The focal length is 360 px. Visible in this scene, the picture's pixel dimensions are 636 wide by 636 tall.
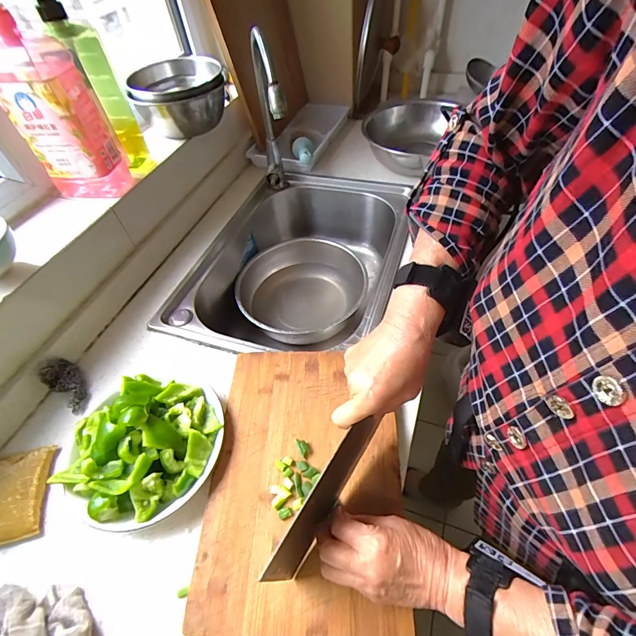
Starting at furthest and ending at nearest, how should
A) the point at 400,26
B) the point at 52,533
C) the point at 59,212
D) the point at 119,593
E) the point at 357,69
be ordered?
the point at 400,26 > the point at 357,69 > the point at 59,212 > the point at 52,533 > the point at 119,593

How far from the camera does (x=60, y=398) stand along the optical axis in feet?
1.734

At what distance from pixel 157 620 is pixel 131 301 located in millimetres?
477

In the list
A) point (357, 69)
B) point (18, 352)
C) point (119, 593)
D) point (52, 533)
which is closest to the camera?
point (119, 593)

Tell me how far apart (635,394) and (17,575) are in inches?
23.30

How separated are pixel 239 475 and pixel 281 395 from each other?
4.43 inches

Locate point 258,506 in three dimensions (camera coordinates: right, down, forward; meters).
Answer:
(-0.068, 0.216, 0.409)

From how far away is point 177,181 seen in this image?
29.10 inches

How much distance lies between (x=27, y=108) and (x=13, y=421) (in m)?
0.448

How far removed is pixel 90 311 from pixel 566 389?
0.652 metres

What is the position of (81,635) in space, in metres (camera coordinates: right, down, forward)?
(-0.230, 0.308, 0.346)

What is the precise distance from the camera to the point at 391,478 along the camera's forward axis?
0.418 metres

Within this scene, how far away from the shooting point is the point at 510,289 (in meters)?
0.239

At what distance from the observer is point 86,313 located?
58.6 centimetres

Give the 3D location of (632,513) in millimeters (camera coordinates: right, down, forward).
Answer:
(151, 94, 171)

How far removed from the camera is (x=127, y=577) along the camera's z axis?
39.3 centimetres

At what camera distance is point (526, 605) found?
0.272 metres

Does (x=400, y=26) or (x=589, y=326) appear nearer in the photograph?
(x=589, y=326)

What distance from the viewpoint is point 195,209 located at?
79.0cm

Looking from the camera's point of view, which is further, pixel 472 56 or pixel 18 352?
pixel 472 56

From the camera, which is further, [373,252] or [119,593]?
[373,252]

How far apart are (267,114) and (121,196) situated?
1.083 feet

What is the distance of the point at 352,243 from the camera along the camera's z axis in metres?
0.919
